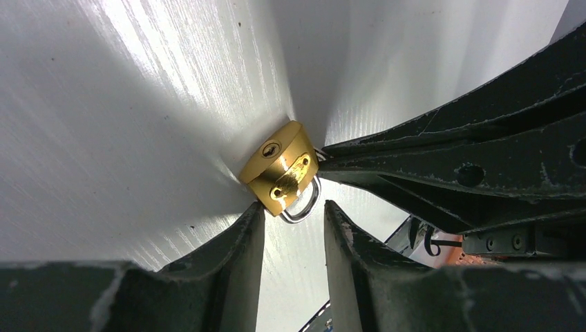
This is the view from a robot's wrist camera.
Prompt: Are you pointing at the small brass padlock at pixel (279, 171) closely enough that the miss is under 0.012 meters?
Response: nope

